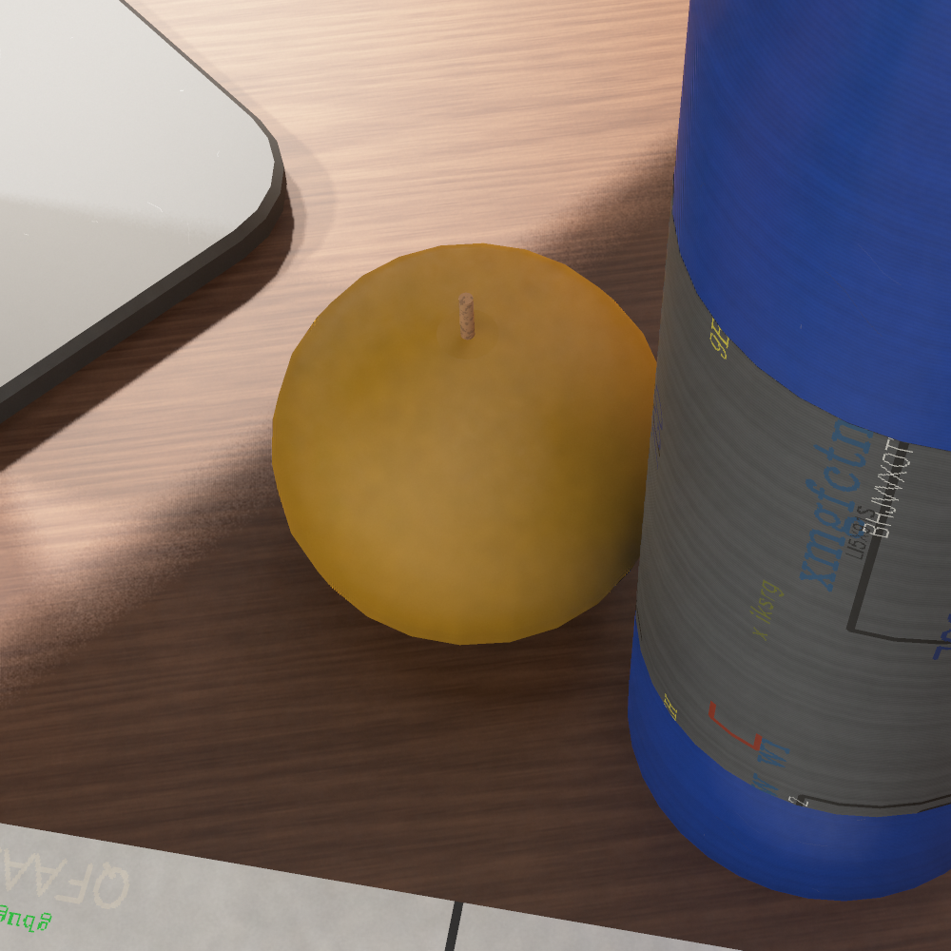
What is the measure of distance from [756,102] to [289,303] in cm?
23.6

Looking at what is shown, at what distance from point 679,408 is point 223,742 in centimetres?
14.7

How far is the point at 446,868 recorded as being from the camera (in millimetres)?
361

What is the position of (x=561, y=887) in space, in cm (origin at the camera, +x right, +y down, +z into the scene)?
(1.6, 7.6, 35.8)

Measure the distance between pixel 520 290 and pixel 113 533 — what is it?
4.31 inches

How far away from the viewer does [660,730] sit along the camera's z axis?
0.343 meters

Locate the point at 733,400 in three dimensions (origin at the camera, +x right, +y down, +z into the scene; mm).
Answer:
(33, -9, 247)

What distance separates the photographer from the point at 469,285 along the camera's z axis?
13.65 inches

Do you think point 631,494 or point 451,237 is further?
point 451,237

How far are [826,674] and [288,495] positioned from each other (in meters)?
0.114

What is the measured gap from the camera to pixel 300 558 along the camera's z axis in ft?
1.303

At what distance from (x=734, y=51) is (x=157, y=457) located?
227 mm

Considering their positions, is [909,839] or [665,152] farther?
[665,152]

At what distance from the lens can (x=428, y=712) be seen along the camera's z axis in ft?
1.240

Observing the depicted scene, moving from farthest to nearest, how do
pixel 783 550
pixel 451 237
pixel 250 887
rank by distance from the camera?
pixel 451 237, pixel 250 887, pixel 783 550

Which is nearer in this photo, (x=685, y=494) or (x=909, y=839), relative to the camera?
(x=685, y=494)

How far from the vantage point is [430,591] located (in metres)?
0.343

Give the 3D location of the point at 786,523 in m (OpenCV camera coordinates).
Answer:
(0.041, 0.006, 0.257)

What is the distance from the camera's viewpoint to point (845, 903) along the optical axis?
35.5 centimetres

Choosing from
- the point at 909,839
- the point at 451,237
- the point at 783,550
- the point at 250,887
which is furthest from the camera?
the point at 451,237

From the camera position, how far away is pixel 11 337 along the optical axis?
0.417 metres

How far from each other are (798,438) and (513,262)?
0.123 metres

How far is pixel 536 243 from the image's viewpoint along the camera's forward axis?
1.443ft
